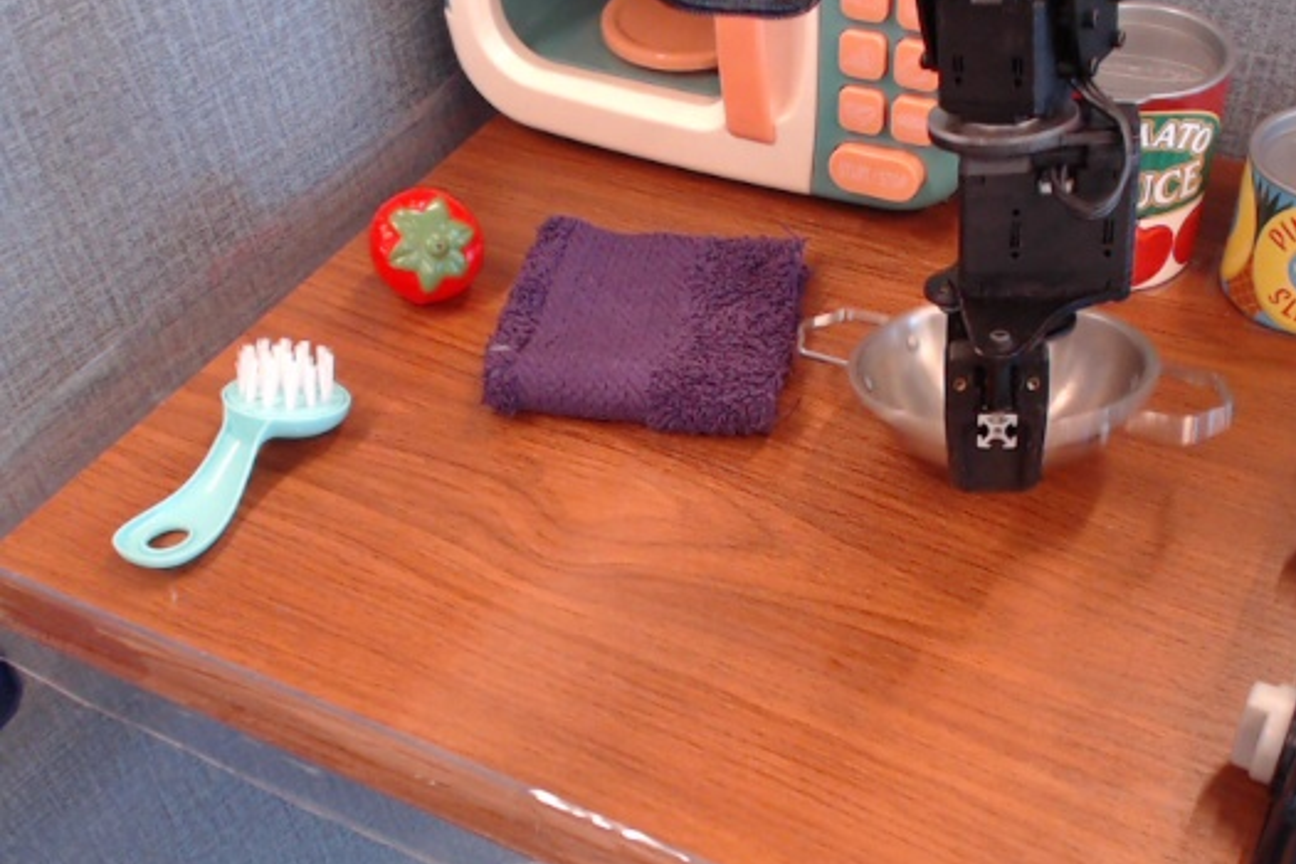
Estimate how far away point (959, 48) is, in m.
0.388
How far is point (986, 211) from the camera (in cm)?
40.3
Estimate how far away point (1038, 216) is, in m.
0.403
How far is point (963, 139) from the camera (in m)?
0.391
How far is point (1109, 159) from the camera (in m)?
0.392
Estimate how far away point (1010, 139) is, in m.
0.387
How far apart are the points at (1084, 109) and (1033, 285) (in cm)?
4.8
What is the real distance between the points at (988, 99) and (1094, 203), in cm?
3.9
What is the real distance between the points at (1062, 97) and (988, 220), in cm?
3.8
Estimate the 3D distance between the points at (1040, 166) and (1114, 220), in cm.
2.5
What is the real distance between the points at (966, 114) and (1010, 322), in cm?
5.6
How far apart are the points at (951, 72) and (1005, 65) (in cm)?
1.5
